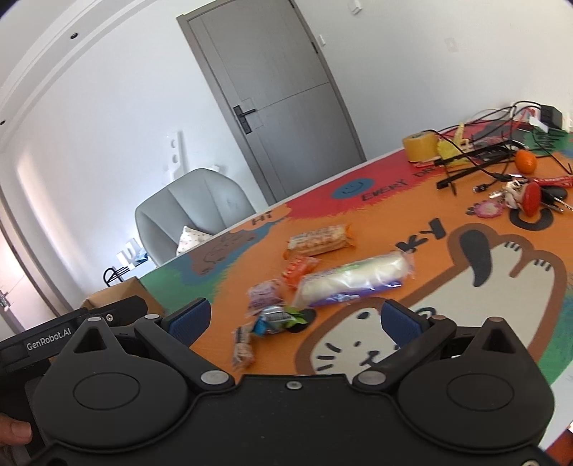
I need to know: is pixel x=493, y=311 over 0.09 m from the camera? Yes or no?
Yes
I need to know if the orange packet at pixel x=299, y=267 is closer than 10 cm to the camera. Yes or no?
No
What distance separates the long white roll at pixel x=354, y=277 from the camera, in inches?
Depth: 10.5 in.
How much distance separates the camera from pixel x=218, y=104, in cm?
175.5 cm from the camera.
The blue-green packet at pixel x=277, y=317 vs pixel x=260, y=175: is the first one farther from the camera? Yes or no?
No
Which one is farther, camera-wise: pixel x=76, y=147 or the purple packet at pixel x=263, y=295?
Pixel x=76, y=147 is farther.
